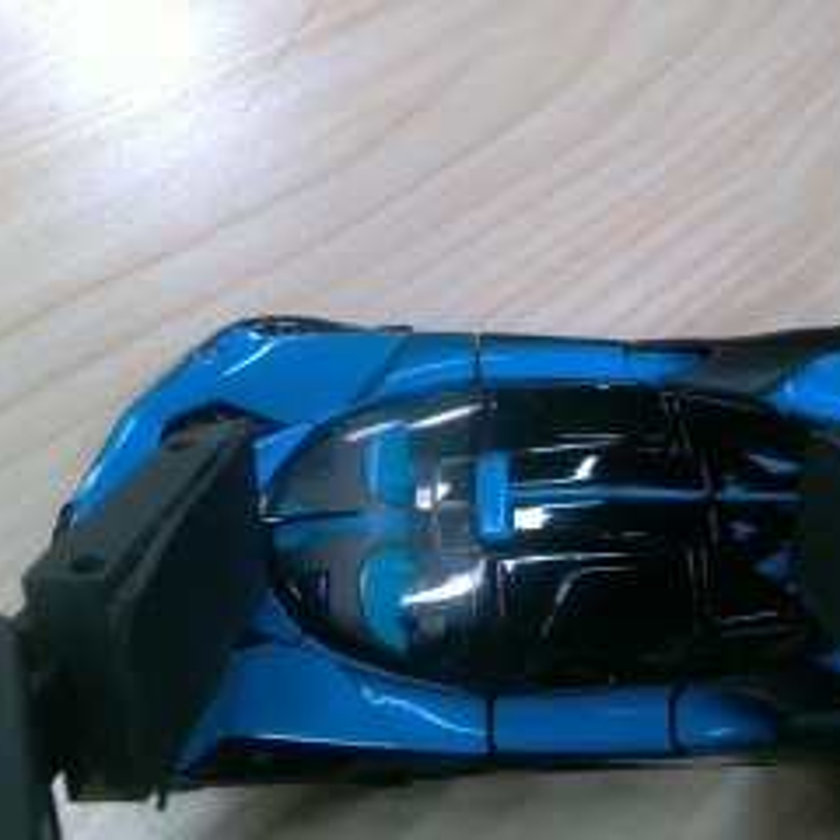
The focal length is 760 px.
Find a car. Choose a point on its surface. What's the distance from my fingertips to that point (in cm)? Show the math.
Where the fingertips would meet: at (520, 470), depth ~ 11.4 cm
Car: at (530, 610), depth ~ 8.7 cm
Ahead = object depth - fingertip depth = 8.7 - 11.4 = -2.7 cm
Right of the fingertips ~ -0.1 cm
Down from the fingertips ~ 1.4 cm
Total distance = sqrt(ahead**2 + right**2 + down**2) = sqrt((-2.7)**2 + (-0.1)**2 + 1.4**2) = 3.0 cm
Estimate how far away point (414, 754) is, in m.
0.09
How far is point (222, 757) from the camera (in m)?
0.08
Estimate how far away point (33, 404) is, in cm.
13.6
